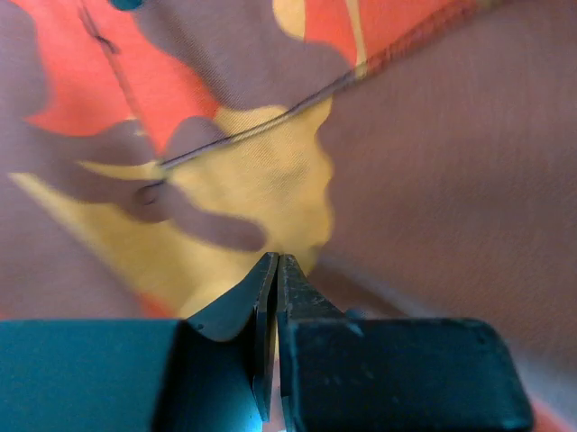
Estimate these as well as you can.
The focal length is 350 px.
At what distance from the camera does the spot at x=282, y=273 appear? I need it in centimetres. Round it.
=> In this image, the depth of the spot at x=282, y=273 is roughly 12 centimetres.
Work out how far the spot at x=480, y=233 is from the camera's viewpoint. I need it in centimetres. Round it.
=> The spot at x=480, y=233 appears at a camera distance of 16 centimetres.
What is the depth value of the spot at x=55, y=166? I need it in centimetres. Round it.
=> The spot at x=55, y=166 lies at roughly 15 centimetres from the camera.
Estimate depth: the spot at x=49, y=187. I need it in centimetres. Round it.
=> The estimated depth of the spot at x=49, y=187 from the camera is 15 centimetres.
